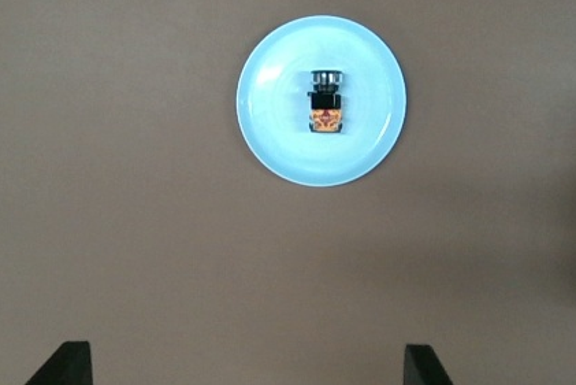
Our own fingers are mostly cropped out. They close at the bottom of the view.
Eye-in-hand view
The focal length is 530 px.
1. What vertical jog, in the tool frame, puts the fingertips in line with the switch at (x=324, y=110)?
Go 93 mm up.
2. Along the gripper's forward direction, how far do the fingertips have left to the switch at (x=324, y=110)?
Roughly 415 mm ahead of the tips.
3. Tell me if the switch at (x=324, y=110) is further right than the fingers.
Yes
